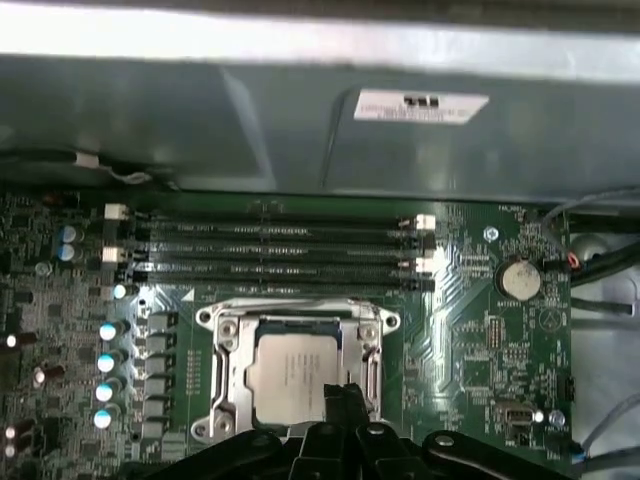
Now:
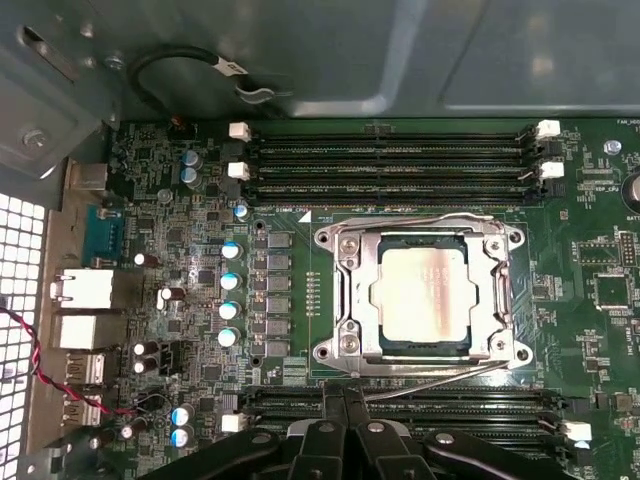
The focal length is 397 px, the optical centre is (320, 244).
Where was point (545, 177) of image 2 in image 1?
[418, 271]
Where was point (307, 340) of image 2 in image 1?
[186, 417]
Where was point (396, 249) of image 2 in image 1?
[273, 334]
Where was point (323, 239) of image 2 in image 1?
[205, 318]
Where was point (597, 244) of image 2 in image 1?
[467, 328]
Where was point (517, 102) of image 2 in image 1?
[400, 190]
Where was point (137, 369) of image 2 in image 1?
[8, 453]
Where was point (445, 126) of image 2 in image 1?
[332, 207]
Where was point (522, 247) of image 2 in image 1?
[397, 331]
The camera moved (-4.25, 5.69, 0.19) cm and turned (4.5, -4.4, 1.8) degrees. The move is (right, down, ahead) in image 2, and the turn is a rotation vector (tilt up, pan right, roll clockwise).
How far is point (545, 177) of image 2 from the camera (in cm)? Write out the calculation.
In image 1: (418, 271)
Lens distortion: small
Corrected for the turn = (418, 271) rotated by (-4.5, 4.4, -1.8) degrees = (453, 300)
Parallax in y = 300 - 177 = 123 px
Pixels from centre = 300 - 244 = 56 px
Depth = (focal length * move down - pixels from centre * move ahead) / parallax = (397 * 5.69 - 56 * 0.19) / 123 = (2258.93 - 10.64) / 123 = 2248.29 / 123 = 18.3 cm
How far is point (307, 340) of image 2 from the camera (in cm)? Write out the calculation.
In image 1: (186, 417)
Lens distortion: small
Corrected for the turn = (186, 417) rotated by (-4.5, 4.4, -1.8) degrees = (221, 455)
Parallax in y = 455 - 340 = 115 px
Pixels from centre = 455 - 244 = 211 px
Depth = (focal length * move down - pixels from centre * move ahead) / parallax = (397 * 5.69 - 211 * 0.19) / 115 = (2258.93 - 40.09) / 115 = 2218.84 / 115 = 19.3 cm
